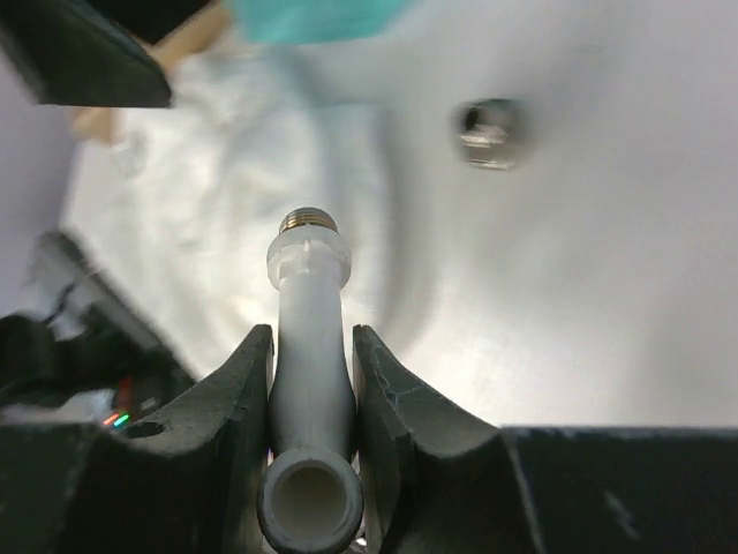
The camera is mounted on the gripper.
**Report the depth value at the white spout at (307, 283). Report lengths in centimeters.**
about 14.5 centimetres

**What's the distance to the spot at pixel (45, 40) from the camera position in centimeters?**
about 15.4 centimetres

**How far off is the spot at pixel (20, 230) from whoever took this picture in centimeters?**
about 69.2 centimetres

